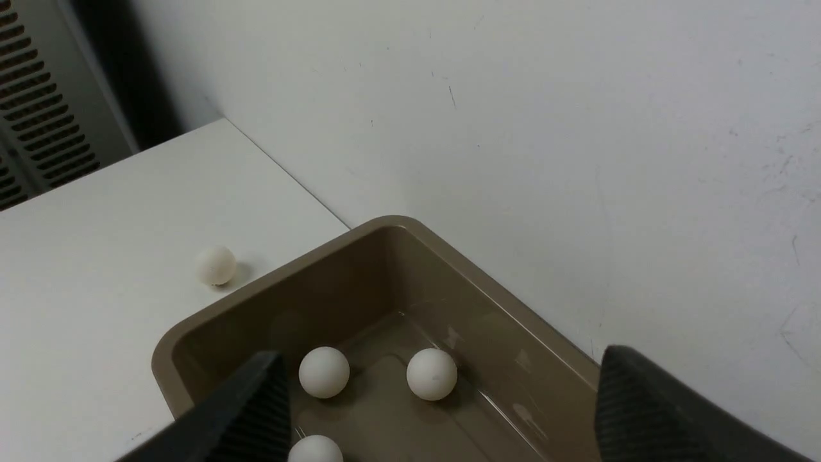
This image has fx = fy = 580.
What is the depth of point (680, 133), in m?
0.268
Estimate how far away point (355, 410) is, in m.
0.474
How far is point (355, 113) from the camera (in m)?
0.511
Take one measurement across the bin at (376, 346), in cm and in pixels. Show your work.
Actual size ~ 28.1 cm
Edges: (161, 339), (566, 339)
Size in the image = 566 - 161 = 405 px
